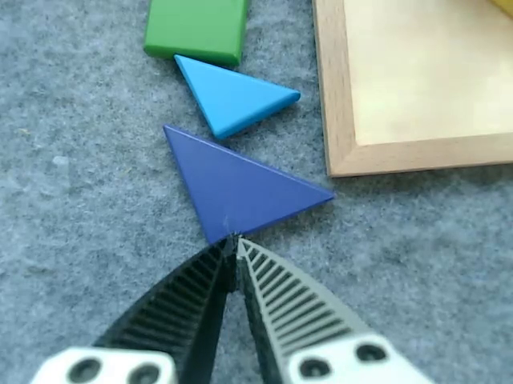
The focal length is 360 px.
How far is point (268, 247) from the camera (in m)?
0.131
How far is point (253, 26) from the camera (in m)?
0.136
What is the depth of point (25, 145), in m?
0.139
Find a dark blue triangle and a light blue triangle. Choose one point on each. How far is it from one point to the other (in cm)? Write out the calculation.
Dark blue triangle: pixel (236, 187), depth ≈ 12.4 cm
Light blue triangle: pixel (232, 101), depth ≈ 12.7 cm
Offset across the image ≈ 3.0 cm
Depth offset = 12.7 - 12.4 = 0.3 cm
Distance = sqrt(offset across the image^2 + depth offset^2) = sqrt(3.0^2 + 0.3^2) = 3.0 cm
